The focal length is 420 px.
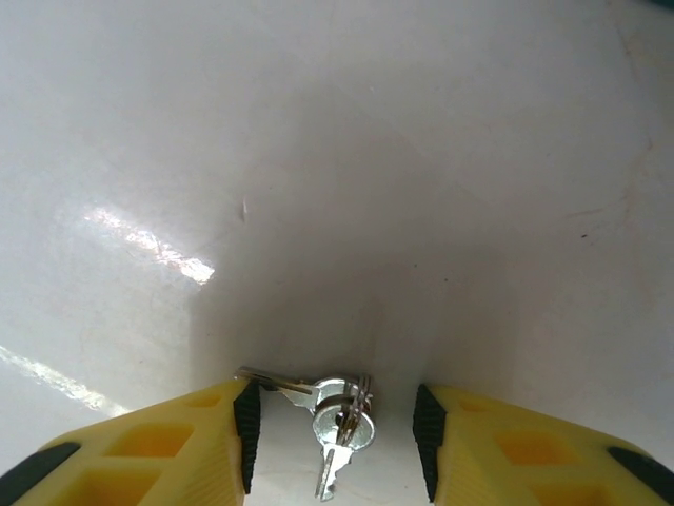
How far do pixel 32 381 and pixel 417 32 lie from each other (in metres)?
0.113

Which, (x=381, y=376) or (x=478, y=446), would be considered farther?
(x=381, y=376)

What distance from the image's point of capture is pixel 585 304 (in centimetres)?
8.2

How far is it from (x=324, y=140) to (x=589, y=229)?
0.053 metres

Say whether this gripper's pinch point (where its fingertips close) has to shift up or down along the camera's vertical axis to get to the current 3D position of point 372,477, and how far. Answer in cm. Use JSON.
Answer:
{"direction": "down", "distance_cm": 2.0}

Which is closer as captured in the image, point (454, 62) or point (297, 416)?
point (454, 62)

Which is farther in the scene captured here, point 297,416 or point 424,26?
point 297,416

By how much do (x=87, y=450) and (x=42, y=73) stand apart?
0.221ft

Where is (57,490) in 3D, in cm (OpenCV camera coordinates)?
(-3.6, 3.1, 5.3)

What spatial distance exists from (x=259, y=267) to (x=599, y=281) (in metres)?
0.068

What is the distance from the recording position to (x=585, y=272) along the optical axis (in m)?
0.081

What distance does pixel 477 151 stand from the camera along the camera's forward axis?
0.247 ft

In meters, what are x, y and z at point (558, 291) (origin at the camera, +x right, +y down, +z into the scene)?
(0.045, 0.008, 0.082)

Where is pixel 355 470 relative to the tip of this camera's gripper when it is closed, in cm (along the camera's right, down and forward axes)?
(0.4, 1.8, 0.4)

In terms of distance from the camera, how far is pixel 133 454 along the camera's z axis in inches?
2.66

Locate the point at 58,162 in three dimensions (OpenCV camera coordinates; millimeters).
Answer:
(-55, -18, 81)

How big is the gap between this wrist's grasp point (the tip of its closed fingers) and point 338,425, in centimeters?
0.5

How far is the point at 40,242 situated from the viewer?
0.086 meters

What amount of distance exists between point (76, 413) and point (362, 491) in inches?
2.82

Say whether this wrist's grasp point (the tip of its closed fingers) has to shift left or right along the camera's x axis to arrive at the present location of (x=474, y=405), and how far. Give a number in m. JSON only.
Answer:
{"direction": "right", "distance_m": 0.025}

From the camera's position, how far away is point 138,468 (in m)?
0.058

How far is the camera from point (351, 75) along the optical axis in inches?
2.88

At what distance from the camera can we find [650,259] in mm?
79

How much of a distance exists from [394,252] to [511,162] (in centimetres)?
2.7

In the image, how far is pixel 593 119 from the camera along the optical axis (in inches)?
2.86
